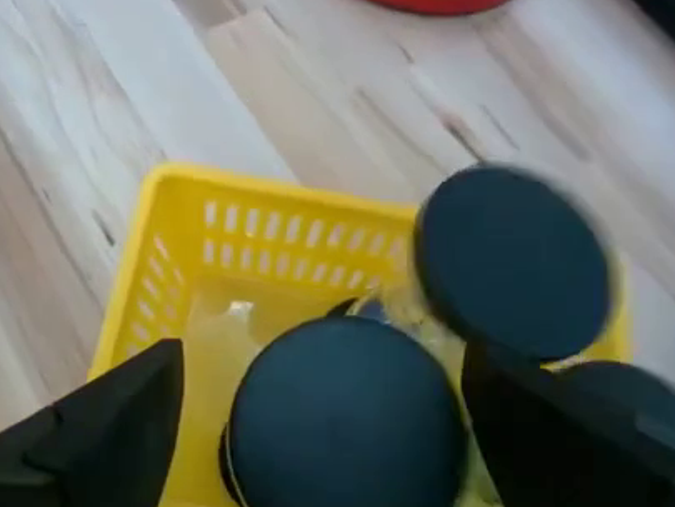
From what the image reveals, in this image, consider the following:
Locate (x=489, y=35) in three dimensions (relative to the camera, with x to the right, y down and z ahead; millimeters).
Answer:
(77, -111, 292)

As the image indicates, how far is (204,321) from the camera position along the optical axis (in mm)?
201

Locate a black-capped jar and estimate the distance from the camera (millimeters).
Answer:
(345, 421), 99 millimeters

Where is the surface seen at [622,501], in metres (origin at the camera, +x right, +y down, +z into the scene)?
(0.034, 0.030, 0.068)

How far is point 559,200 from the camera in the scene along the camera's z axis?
0.426 ft

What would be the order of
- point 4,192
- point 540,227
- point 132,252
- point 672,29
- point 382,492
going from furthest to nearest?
1. point 672,29
2. point 4,192
3. point 132,252
4. point 540,227
5. point 382,492

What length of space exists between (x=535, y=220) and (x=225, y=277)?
11.8 cm

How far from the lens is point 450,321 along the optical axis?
11.4 cm

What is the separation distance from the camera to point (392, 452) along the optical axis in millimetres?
99

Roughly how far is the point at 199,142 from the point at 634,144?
21.1cm

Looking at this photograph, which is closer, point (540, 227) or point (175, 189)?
point (540, 227)

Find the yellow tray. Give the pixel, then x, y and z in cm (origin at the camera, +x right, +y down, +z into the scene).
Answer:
[179,217], at (-5.2, -1.2, 17.2)

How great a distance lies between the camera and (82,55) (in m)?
0.236

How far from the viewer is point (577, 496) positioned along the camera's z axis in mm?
75

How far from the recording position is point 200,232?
0.182 meters

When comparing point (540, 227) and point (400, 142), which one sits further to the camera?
point (400, 142)

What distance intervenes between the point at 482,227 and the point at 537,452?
0.052m

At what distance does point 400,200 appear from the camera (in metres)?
0.243

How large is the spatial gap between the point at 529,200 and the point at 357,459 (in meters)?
0.070
